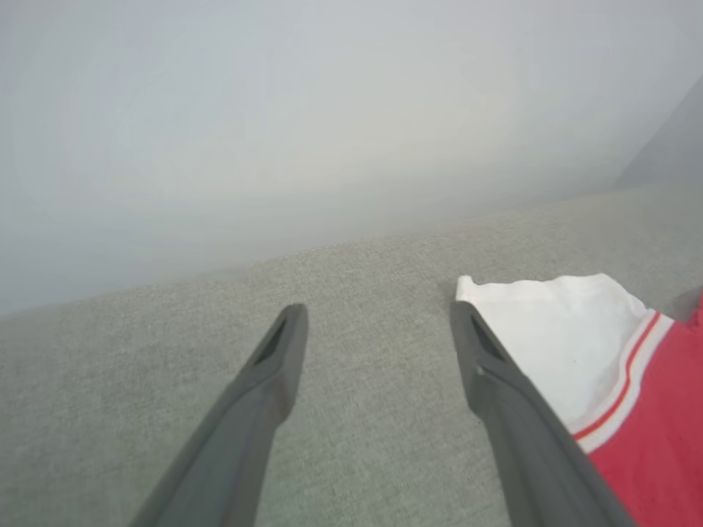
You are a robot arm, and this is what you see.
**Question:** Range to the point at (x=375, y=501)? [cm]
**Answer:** ~17.7 cm

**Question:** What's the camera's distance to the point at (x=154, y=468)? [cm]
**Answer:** ~18.8 cm

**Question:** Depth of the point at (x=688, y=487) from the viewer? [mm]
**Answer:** ~182 mm

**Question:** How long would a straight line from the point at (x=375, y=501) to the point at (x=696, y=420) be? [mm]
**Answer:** ~212 mm

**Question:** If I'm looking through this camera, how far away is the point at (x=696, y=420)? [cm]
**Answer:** ~20.6 cm

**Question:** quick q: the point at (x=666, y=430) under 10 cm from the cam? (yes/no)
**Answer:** no

